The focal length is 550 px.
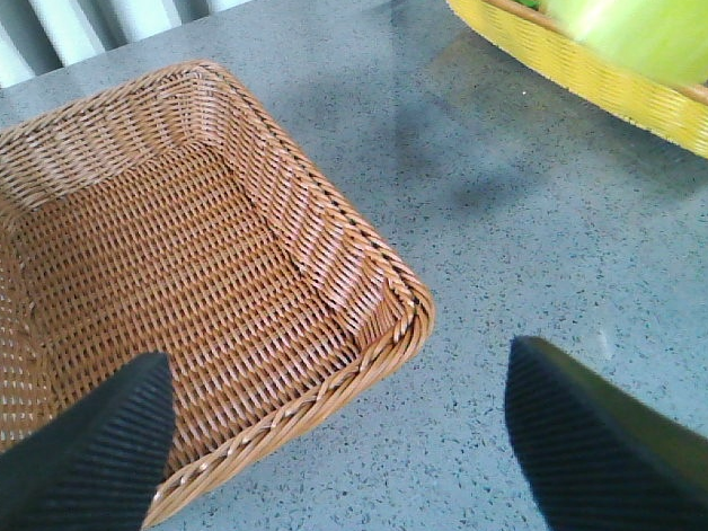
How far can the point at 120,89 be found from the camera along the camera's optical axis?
441 mm

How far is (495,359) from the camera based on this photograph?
1.085 ft

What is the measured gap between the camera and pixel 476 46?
53.6 cm

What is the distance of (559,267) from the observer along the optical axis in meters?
0.363

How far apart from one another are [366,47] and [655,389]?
416mm

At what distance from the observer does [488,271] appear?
0.369 m

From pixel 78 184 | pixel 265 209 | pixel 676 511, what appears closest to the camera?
pixel 676 511

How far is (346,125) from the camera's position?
48.7 centimetres

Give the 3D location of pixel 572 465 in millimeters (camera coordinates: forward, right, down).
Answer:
(84, 32, 30)

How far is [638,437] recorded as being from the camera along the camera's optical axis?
71mm

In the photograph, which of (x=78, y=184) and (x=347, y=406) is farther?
(x=78, y=184)

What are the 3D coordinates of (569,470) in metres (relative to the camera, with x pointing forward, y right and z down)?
(0.085, 0.032, 0.031)

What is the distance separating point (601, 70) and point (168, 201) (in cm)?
33.8

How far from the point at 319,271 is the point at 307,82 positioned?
258 mm

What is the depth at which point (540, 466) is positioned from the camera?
0.311 ft

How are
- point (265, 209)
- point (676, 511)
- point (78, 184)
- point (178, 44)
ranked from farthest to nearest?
point (178, 44), point (78, 184), point (265, 209), point (676, 511)

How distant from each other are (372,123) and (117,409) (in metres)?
0.430

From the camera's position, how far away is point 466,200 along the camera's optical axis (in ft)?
1.352

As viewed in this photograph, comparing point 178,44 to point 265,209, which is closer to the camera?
point 265,209

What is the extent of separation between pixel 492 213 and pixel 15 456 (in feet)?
1.191

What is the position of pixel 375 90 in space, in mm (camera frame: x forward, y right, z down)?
(514, 21, -165)

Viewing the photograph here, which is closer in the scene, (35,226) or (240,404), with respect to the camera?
(240,404)
